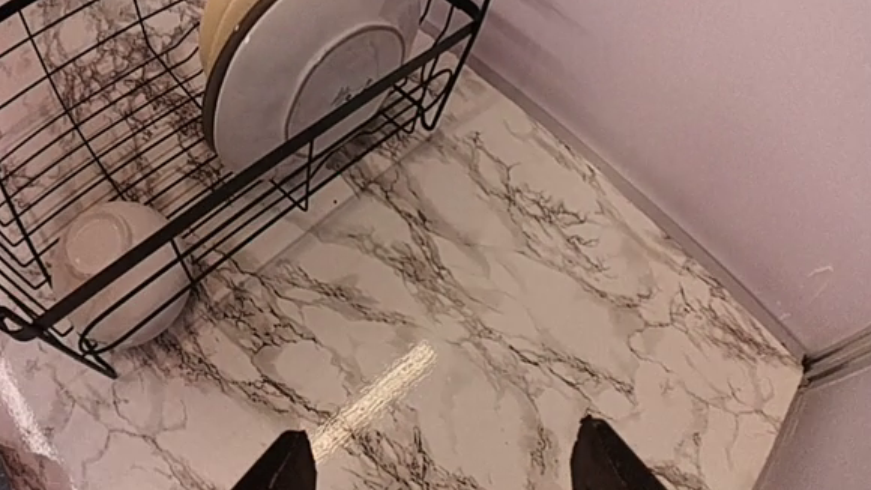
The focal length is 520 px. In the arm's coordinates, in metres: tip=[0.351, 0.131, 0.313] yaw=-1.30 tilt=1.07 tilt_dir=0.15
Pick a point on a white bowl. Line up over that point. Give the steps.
White bowl: pixel (105, 232)
Spot straight below the gripper: (351, 487)
Offset right in the picture ≈ -0.193 m
Offset up in the picture ≈ 0.147 m
Picture right, in the arm's axes = (cos(yaw), sin(yaw)) = (cos(-1.30), sin(-1.30)) = (0.267, -0.964)
Picture up, in the arm's axes = (-sin(yaw), cos(yaw)) = (0.964, 0.267)
Move = offset right · picture right + offset up · picture up = -0.193 · (0.267, -0.964) + 0.147 · (0.964, 0.267) = (0.090, 0.225) m
Goal = tip + move = (0.351, 0.131) + (0.090, 0.225) = (0.441, 0.356) m
Length of the move = √(0.090² + 0.225²) = 0.242 m
Lined up before the move (within 0.02 m)? 0.242 ≥ 0.02, so no
